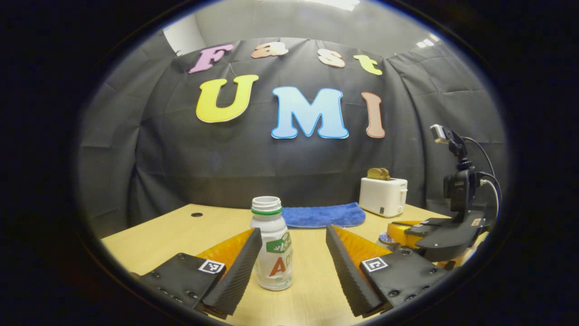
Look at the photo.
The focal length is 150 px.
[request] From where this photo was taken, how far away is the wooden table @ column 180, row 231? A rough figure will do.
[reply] It's roughly 34cm from the lens.
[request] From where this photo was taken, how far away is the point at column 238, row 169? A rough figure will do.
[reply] It's roughly 64cm from the lens.
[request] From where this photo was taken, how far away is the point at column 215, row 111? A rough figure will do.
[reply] It's roughly 63cm from the lens.
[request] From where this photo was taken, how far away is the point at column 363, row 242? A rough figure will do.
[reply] It's roughly 10cm from the lens.
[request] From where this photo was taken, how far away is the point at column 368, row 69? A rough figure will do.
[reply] It's roughly 68cm from the lens.
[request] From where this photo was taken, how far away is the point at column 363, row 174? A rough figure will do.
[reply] It's roughly 67cm from the lens.
